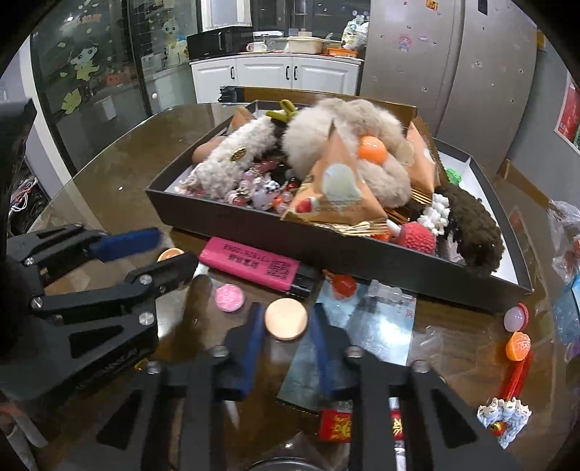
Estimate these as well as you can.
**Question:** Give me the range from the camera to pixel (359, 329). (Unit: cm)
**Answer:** 13

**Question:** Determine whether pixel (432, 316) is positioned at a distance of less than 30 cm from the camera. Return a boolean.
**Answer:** True

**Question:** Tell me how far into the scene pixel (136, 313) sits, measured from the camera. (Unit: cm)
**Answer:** 8

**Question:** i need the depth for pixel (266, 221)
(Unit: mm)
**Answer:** 122

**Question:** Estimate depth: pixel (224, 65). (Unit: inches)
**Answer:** 47

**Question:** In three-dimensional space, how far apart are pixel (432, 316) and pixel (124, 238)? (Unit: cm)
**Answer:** 22

